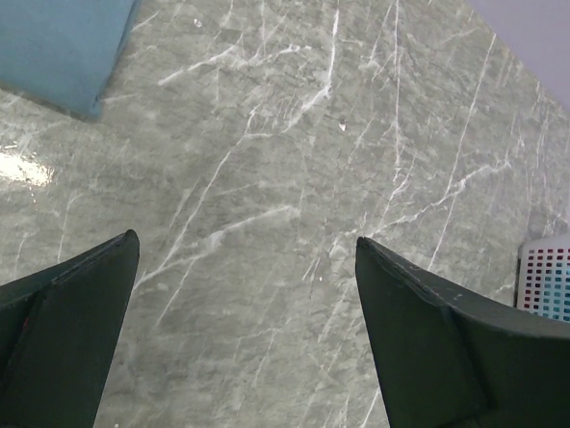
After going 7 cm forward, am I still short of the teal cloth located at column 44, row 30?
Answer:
yes
